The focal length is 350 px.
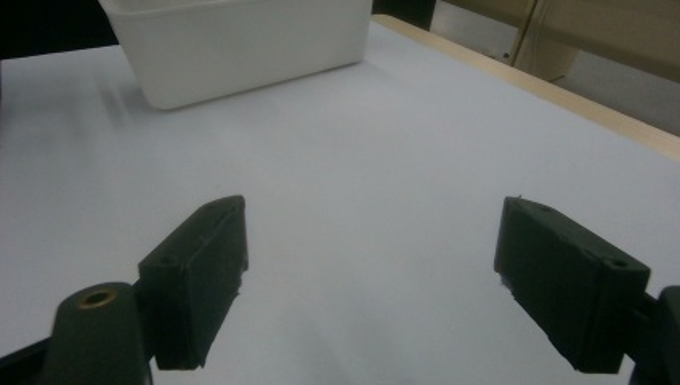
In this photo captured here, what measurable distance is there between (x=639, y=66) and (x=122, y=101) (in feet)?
5.636

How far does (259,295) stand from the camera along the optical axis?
20.6 centimetres

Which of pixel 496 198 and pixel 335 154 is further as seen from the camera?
pixel 335 154

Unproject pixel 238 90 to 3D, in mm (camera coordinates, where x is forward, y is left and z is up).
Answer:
(368, 107, 107)

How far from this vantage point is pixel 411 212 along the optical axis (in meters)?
0.259

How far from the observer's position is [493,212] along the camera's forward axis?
26.2 centimetres

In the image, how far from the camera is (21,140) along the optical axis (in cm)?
30.7

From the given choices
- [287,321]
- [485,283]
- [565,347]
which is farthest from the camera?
[485,283]

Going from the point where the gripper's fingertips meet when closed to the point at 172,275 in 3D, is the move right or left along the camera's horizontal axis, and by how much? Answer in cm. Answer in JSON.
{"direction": "left", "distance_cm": 3.9}

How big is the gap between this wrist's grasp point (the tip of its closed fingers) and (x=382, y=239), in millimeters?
131

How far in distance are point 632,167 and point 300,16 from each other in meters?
0.344

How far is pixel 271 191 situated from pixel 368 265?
9.7 centimetres

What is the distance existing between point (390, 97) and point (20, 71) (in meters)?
0.426

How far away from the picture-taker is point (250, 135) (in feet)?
1.064

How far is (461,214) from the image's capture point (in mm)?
259

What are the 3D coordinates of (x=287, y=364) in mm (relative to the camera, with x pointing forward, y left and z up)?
(178, 27, -89)

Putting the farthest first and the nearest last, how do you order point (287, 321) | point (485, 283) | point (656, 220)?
1. point (656, 220)
2. point (485, 283)
3. point (287, 321)

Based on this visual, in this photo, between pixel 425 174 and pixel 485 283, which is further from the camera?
pixel 425 174

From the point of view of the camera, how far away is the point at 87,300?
0.062 meters

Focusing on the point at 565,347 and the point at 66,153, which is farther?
the point at 66,153

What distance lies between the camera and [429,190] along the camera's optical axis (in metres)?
0.277

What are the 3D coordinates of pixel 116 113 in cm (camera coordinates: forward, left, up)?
(34.4, 22.2, 7.9)

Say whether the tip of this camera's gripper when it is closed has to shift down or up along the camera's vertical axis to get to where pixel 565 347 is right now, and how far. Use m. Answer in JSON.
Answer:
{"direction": "down", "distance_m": 0.026}

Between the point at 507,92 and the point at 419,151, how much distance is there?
0.571 ft

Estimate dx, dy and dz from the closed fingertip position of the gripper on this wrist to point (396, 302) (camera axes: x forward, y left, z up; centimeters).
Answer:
(9.3, -2.5, -5.9)

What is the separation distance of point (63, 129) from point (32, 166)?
54mm

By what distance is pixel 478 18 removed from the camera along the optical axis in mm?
2379
